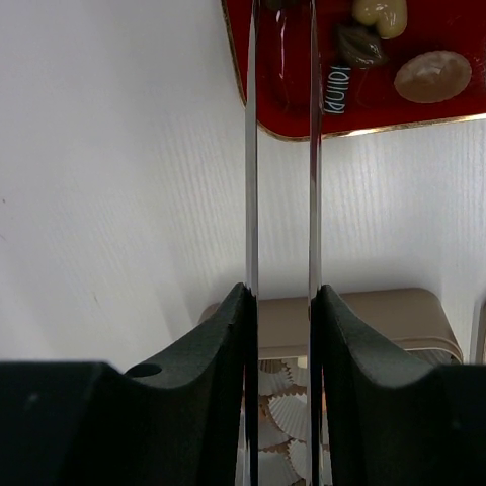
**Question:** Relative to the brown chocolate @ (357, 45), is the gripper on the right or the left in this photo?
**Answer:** left

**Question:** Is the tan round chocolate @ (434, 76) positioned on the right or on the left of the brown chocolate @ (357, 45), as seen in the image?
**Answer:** right

